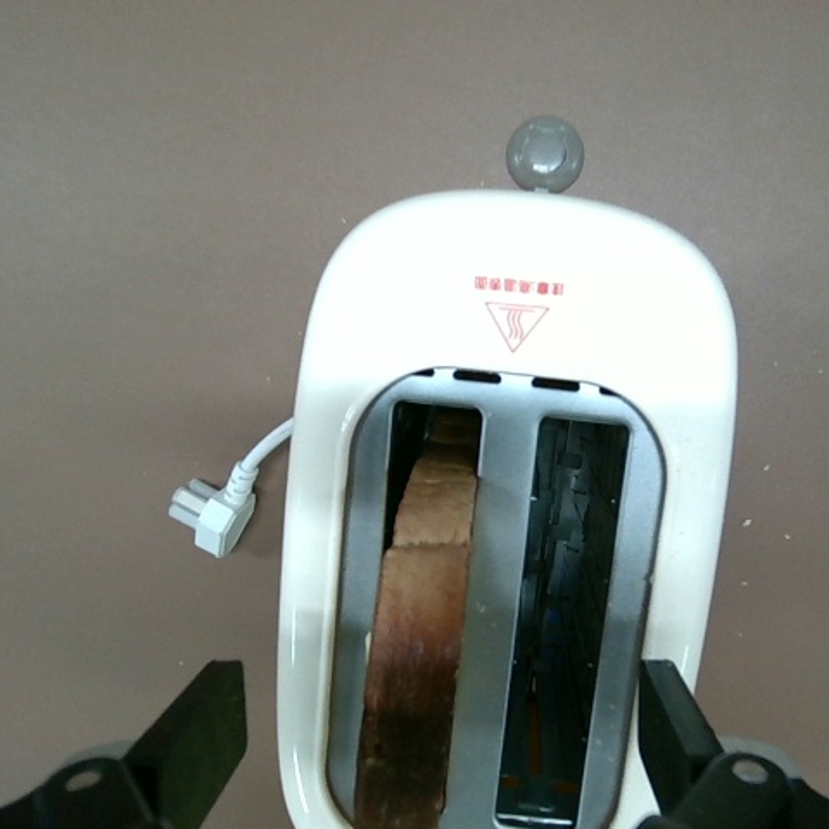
The distance separating the toaster at x=524, y=346 from the fingertips is 9 cm.
